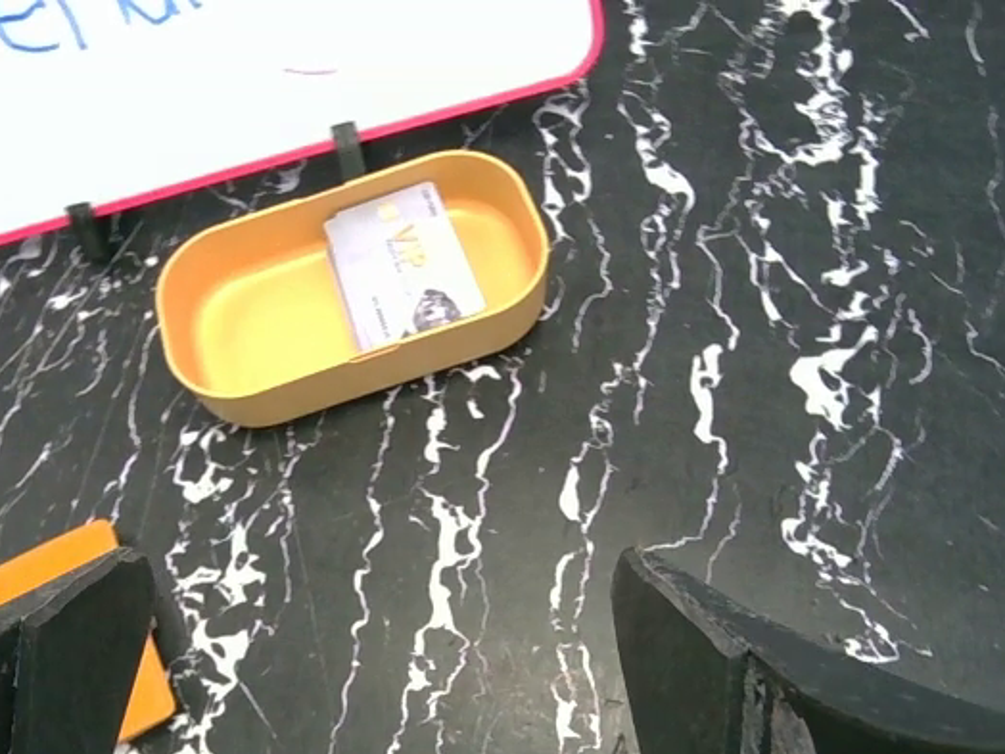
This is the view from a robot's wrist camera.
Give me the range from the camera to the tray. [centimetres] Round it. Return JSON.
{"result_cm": 39}
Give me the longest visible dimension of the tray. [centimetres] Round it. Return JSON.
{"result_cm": 19}
